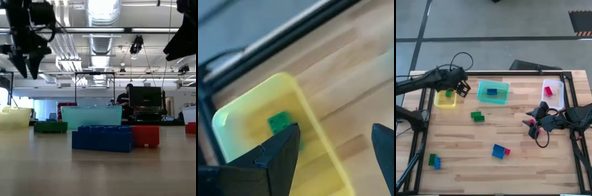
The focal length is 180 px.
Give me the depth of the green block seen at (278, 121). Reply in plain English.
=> The depth of the green block seen at (278, 121) is 26.4 cm.
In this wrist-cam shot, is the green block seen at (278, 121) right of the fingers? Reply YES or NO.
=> NO
